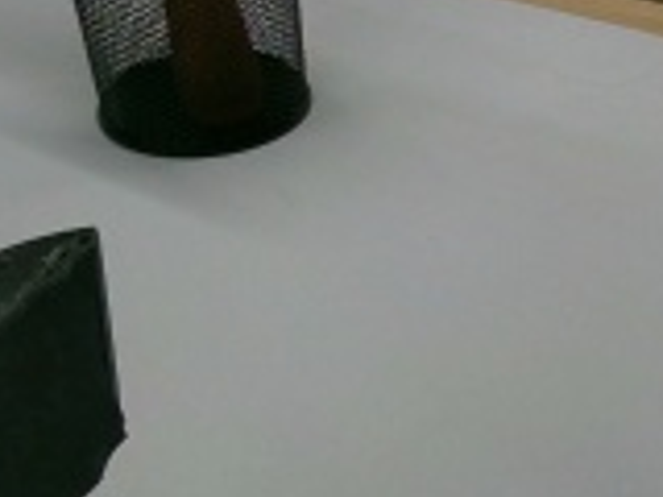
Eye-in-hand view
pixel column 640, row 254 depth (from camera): 27.3 cm.
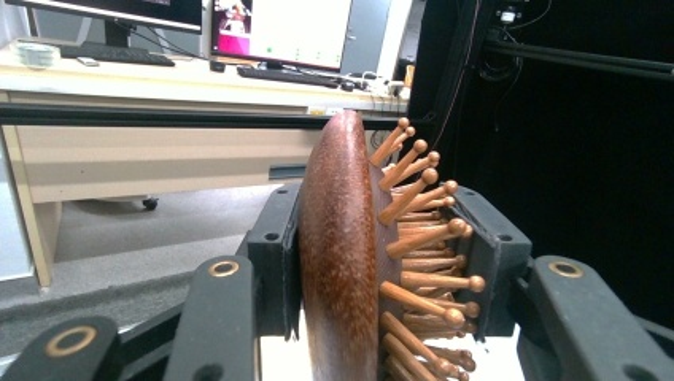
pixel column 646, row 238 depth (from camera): 98.0 cm.
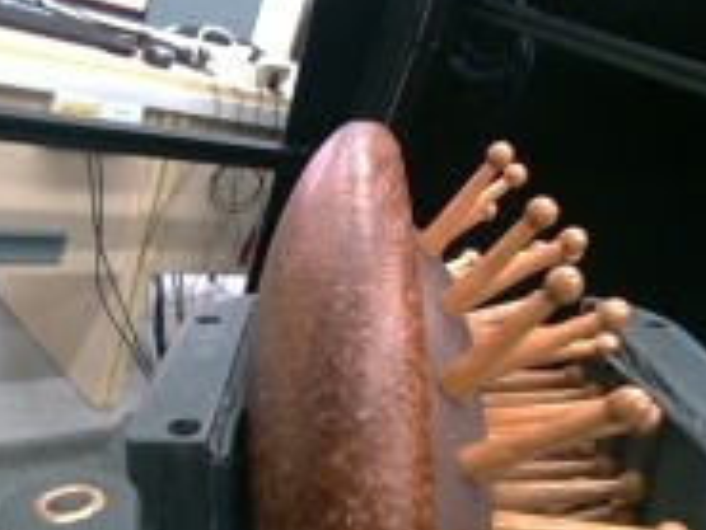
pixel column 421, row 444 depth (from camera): 7.1 cm.
